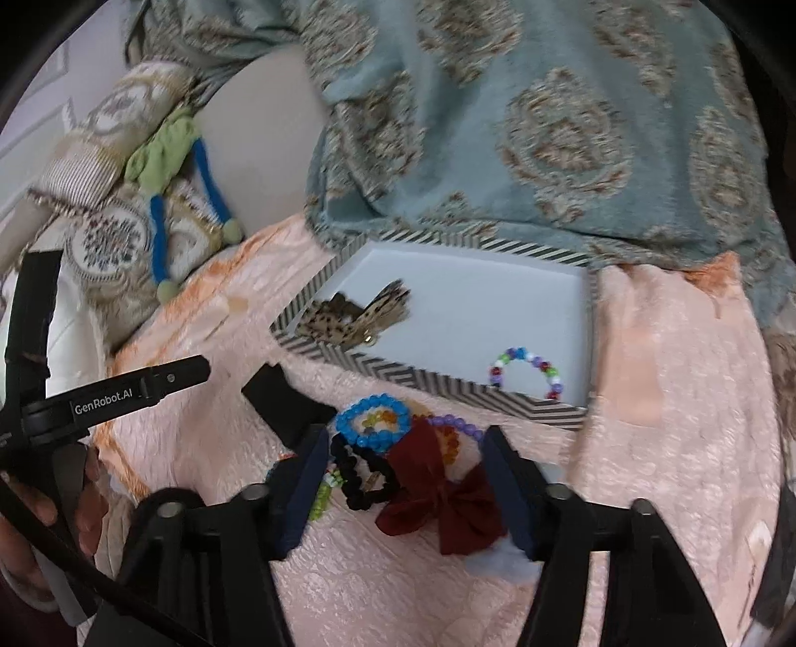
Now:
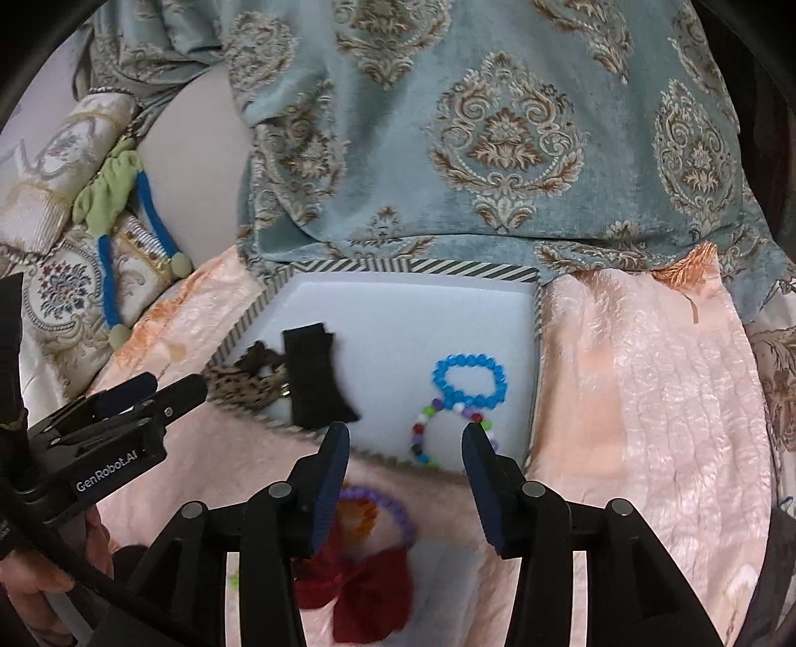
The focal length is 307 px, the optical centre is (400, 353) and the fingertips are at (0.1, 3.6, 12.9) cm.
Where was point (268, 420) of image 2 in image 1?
[358, 355]
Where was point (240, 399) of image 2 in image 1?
[327, 339]
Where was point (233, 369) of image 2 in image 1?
[327, 307]
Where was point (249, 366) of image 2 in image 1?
[335, 310]
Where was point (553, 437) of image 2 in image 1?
[605, 387]
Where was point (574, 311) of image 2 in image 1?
[618, 294]
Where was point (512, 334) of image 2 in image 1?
[568, 305]
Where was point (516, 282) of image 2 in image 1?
[570, 266]
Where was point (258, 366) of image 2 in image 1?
[341, 313]
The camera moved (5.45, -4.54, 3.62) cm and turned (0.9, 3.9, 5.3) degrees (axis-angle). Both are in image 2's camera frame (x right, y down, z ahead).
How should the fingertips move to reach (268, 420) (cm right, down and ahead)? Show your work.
Match in image 1: (358, 355)
Lens distortion: too large to triangulate
Depth ≈ 23.6 cm
Right of the camera ≈ -11.0 cm
Down from the camera ≈ 5.6 cm
Offset = (right, down, depth) − fingertips = (-11.0, 5.6, 23.6) − (0.1, 3.6, 12.9) = (-11.1, 2.0, 10.7) cm
Is that point where the fingertips would close? no
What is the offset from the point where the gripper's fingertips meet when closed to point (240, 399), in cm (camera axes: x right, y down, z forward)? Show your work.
Match in image 1: (327, 339)
Lens distortion: too large to triangulate
Depth ≈ 25.5 cm
Right of the camera ≈ -14.9 cm
Down from the camera ≈ 4.2 cm
Offset = (right, down, depth) − fingertips = (-14.9, 4.2, 25.5) − (0.1, 3.6, 12.9) = (-15.0, 0.6, 12.6) cm
Is that point where the fingertips would close? no
